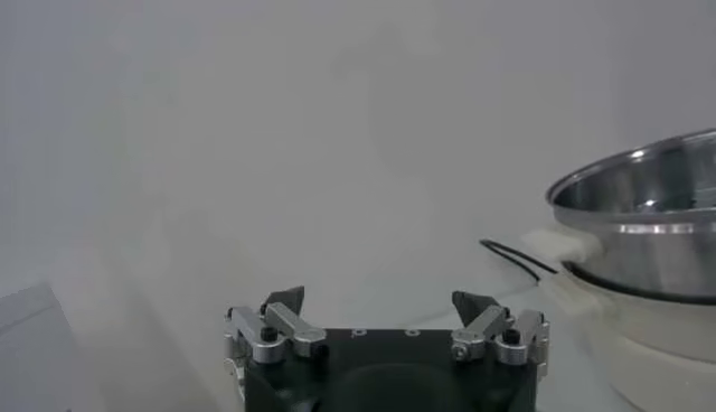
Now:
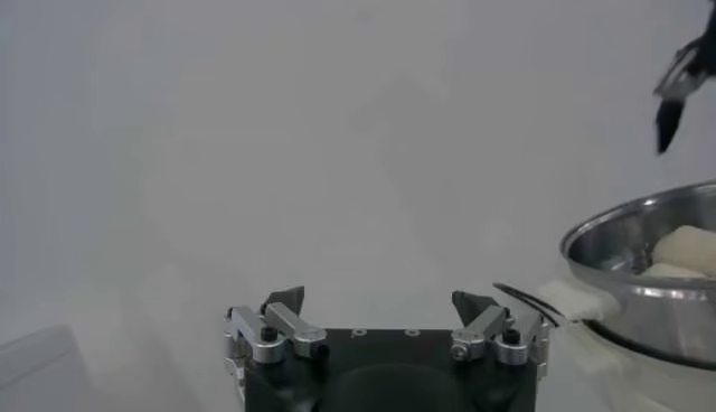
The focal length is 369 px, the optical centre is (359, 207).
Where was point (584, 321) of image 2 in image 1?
[566, 266]
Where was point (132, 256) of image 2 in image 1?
[113, 214]
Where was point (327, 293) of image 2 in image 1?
[313, 252]
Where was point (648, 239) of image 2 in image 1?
[635, 190]
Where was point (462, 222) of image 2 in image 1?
[450, 180]
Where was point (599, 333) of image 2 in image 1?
[580, 276]
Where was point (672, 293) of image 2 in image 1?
[655, 229]
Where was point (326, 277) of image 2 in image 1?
[311, 235]
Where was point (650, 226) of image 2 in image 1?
[638, 181]
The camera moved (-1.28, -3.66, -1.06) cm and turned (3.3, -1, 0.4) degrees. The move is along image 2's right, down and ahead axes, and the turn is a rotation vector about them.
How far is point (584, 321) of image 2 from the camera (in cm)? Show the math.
In image 1: (566, 266)
Lens distortion: small
With the camera's turn undone = (566, 266) rotated by (-3.3, 1, -0.4) degrees = (577, 287)
Disparity in y = 287 - 321 = -34 px
Pixels from centre = 287 - 207 = 80 px
Depth = (focal length * move down - pixels from centre * move ahead) / disparity = (369 * (-3.66) - 80 * (-1.06)) / (-34) = (-1350.54 - (-84.8)) / (-34) = -1265.74 / (-34) = 37.2 cm
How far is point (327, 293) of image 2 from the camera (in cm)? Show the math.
In image 1: (313, 252)
Lens distortion: small
With the camera's turn undone = (313, 252) rotated by (-3.3, 1, -0.4) degrees = (320, 274)
Disparity in y = 274 - 293 = -19 px
Pixels from centre = 274 - 207 = 67 px
Depth = (focal length * move down - pixels from centre * move ahead) / disparity = (369 * (-3.66) - 67 * (-1.06)) / (-19) = (-1350.54 - (-71.02)) / (-19) = -1279.52 / (-19) = 67.3 cm
